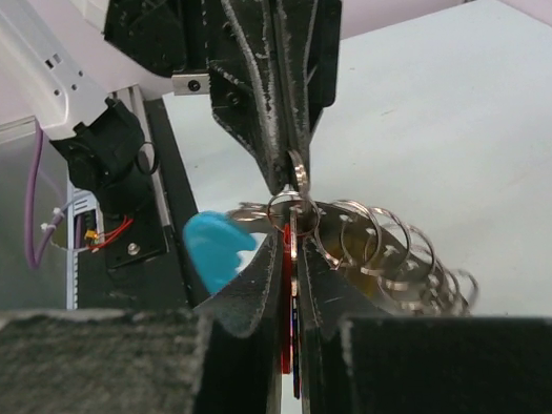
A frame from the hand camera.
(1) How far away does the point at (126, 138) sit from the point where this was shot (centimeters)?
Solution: The depth is 46.6 cm.
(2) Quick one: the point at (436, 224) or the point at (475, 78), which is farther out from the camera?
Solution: Farther: the point at (475, 78)
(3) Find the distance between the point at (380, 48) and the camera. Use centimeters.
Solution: That's 73.5 cm.
